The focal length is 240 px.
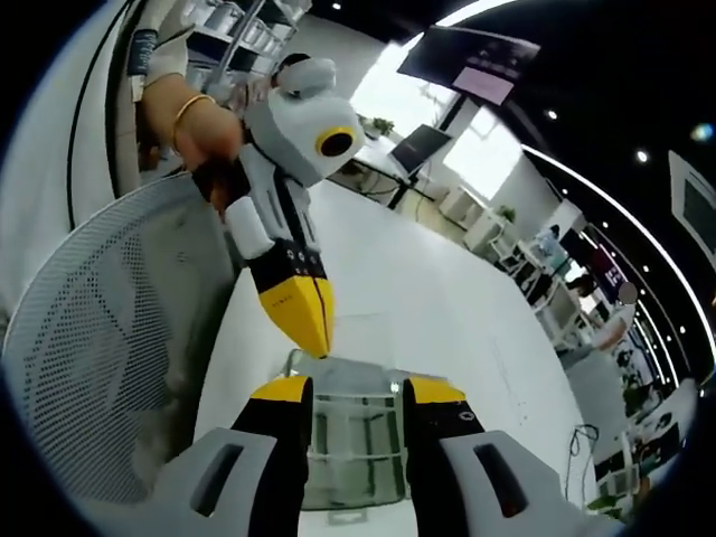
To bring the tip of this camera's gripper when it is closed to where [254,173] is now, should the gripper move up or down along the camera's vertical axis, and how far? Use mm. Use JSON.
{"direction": "up", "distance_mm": 116}

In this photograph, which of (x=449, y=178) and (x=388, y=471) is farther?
(x=449, y=178)

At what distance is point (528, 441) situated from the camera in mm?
305

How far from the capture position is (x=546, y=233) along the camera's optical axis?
3.074 m

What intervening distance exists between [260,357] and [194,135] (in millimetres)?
228

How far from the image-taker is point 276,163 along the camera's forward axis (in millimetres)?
137

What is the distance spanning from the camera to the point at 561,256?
265.0 cm

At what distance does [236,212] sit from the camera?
0.107 metres

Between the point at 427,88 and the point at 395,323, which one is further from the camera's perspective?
the point at 427,88

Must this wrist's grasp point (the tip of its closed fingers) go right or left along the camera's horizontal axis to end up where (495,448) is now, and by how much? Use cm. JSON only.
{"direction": "right", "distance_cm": 3.5}

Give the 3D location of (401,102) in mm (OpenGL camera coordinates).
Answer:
(800, 3263, -3609)

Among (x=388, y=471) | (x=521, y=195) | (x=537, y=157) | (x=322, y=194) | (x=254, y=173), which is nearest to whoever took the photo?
(x=254, y=173)

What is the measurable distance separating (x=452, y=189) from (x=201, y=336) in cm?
530.9

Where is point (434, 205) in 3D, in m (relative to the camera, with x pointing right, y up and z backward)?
(1.645, 1.483, -4.829)

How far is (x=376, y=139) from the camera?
8.944ft

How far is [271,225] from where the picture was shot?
115 mm

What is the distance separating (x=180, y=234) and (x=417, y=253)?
57.7 cm

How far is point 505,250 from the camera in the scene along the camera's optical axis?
3.001 metres

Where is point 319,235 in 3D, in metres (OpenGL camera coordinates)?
(-0.080, 0.076, -0.470)

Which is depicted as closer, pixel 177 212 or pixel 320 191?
pixel 177 212

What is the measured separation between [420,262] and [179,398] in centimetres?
58.8

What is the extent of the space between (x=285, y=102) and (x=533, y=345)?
923 millimetres

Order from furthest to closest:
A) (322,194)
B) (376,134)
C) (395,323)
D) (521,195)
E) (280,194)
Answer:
(521,195)
(376,134)
(322,194)
(395,323)
(280,194)

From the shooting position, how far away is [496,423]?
0.316m

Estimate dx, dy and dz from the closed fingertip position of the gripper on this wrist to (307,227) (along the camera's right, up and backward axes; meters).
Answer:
(-0.041, 0.094, -0.037)

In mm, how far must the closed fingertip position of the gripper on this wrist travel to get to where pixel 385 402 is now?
142

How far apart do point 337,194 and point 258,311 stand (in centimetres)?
49.2
